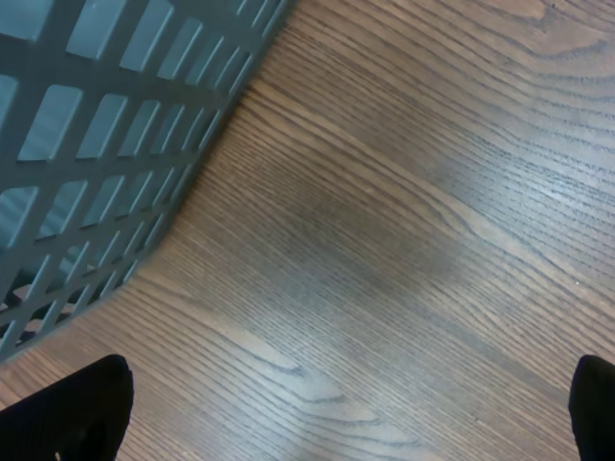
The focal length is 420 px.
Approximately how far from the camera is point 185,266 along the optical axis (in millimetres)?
320

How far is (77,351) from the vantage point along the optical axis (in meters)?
0.360

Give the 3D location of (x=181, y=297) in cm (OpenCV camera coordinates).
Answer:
(-9.5, 5.1, 32.6)

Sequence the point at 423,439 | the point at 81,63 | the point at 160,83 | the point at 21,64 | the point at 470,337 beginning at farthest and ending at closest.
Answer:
the point at 423,439 → the point at 470,337 → the point at 160,83 → the point at 81,63 → the point at 21,64

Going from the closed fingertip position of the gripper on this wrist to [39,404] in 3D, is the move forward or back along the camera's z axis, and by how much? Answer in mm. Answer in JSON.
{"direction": "back", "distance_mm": 20}

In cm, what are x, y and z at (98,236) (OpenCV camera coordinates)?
(-11.1, 0.3, 23.2)

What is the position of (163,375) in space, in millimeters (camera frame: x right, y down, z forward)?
(-114, 116, 342)

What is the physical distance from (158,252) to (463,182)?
0.227 metres

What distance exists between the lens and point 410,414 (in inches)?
11.54

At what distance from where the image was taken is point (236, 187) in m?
0.300

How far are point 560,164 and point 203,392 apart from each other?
0.306m

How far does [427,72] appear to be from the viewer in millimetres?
255

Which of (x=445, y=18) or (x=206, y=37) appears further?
(x=445, y=18)

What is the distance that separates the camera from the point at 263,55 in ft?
0.903

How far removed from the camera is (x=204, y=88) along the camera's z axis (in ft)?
0.773

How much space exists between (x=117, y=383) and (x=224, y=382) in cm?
24.9

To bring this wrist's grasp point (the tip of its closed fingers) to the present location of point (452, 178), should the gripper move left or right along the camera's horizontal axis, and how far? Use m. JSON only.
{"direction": "right", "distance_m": 0.086}

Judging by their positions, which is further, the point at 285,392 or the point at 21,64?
the point at 285,392

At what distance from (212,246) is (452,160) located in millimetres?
180

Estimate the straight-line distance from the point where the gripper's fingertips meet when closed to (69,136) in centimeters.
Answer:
13.7

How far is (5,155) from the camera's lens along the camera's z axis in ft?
0.465

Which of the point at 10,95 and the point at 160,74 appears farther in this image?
the point at 160,74

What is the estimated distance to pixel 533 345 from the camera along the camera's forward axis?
26.3 cm

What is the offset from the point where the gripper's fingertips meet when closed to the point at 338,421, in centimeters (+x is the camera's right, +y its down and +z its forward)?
(1.6, 10.9, 21.4)

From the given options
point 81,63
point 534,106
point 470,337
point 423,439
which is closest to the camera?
point 81,63

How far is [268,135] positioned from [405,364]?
0.186 m

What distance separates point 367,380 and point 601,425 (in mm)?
237
